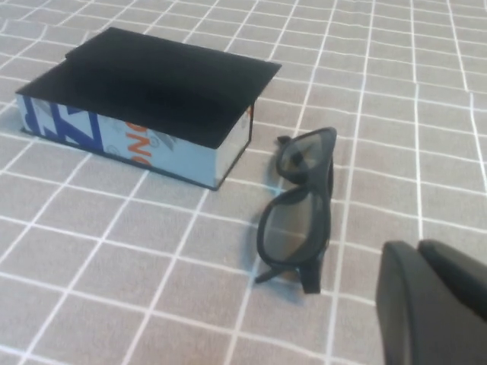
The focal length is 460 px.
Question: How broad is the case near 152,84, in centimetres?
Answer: about 17.0 cm

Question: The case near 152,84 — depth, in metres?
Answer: about 0.363 m

